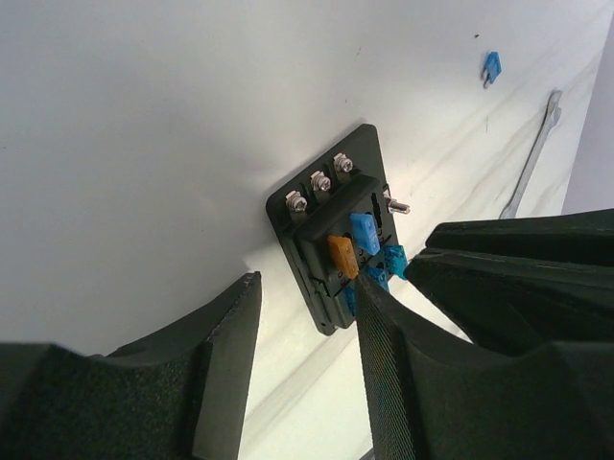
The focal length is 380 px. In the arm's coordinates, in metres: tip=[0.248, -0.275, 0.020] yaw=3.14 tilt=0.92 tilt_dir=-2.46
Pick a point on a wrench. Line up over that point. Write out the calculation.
Wrench: pixel (553, 112)
Going straight down, the gripper lands at: (269, 266)
Gap right in the picture ≈ 0.375 m
Gap up in the picture ≈ 0.051 m
Picture right, in the arm's axes = (cos(yaw), sin(yaw)) = (cos(3.14), sin(3.14)) = (-1.000, 0.002)
Picture up, in the arm's axes = (-sin(yaw), cos(yaw)) = (-0.002, -1.000)
Move = gap right × picture right + gap up × picture up = 0.375 × (-1.000, 0.002) + 0.051 × (-0.002, -1.000) = (-0.375, -0.050) m
Goal = tip + move = (0.248, -0.275) + (-0.375, -0.050) = (-0.127, -0.325) m
Distance to move = √((-0.375)² + (-0.050)²) = 0.378 m
Lined up before the move (within 0.02 m)? 0.378 ≥ 0.02, so no
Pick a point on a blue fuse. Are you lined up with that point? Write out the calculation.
Blue fuse: pixel (363, 222)
Going straight down, the gripper lands at: (269, 266)
Gap right in the picture ≈ 0.027 m
Gap up in the picture ≈ 0.019 m
Picture right, in the arm's axes = (cos(yaw), sin(yaw)) = (cos(3.14), sin(3.14)) = (-1.000, 0.002)
Picture up, in the arm's axes = (-sin(yaw), cos(yaw)) = (-0.002, -1.000)
Move = gap right × picture right + gap up × picture up = 0.027 × (-1.000, 0.002) + 0.019 × (-0.002, -1.000) = (-0.027, -0.019) m
Goal = tip + move = (0.248, -0.275) + (-0.027, -0.019) = (0.221, -0.294) m
Distance to move = √((-0.027)² + (-0.019)²) = 0.033 m
Lined up (within 0.02 m)? 0.033 ≥ 0.02, so no
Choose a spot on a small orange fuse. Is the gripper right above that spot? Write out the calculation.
Small orange fuse: pixel (342, 249)
Going straight down, the gripper lands at: (269, 266)
Gap right in the picture ≈ 0.013 m
Gap up in the picture ≈ 0.011 m
Picture right, in the arm's axes = (cos(yaw), sin(yaw)) = (cos(3.14), sin(3.14)) = (-1.000, 0.002)
Picture up, in the arm's axes = (-sin(yaw), cos(yaw)) = (-0.002, -1.000)
Move = gap right × picture right + gap up × picture up = 0.013 × (-1.000, 0.002) + 0.011 × (-0.002, -1.000) = (-0.013, -0.011) m
Goal = tip + move = (0.248, -0.275) + (-0.013, -0.011) = (0.235, -0.286) m
Distance to move = √((-0.013)² + (-0.011)²) = 0.017 m
Lined up (within 0.02 m)? 0.017 < 0.02, so yes
